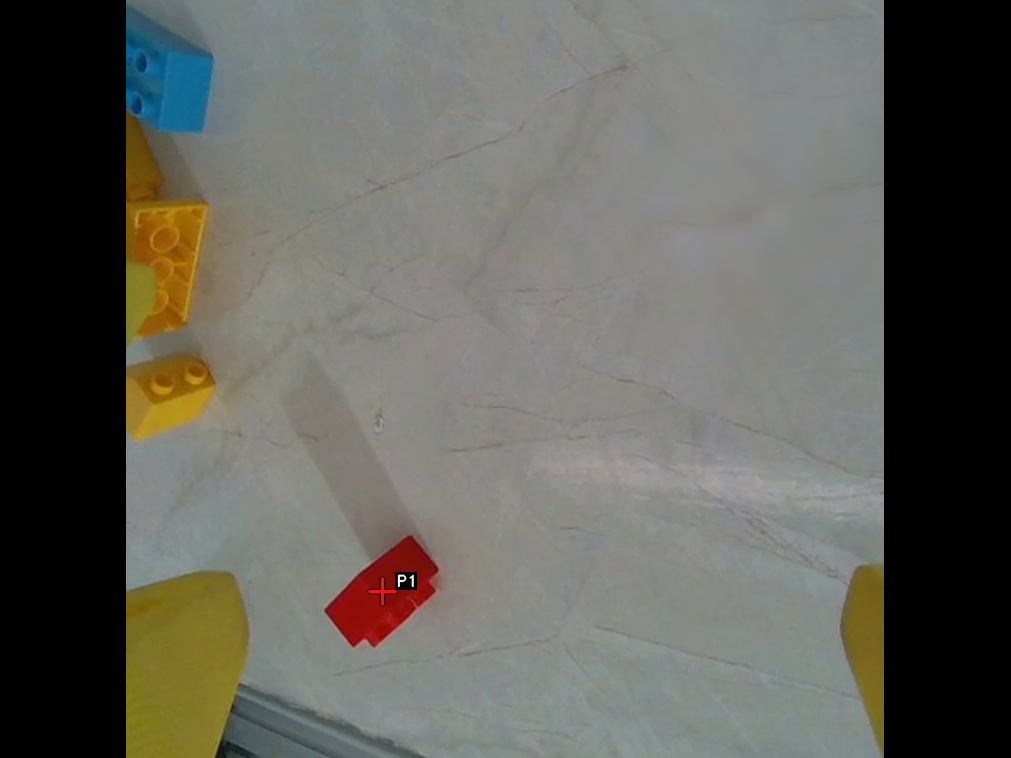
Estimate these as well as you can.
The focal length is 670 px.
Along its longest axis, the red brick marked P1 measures 4.3 centimetres.
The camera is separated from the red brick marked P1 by 25.0 centimetres.
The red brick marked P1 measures 2.4 centimetres across.
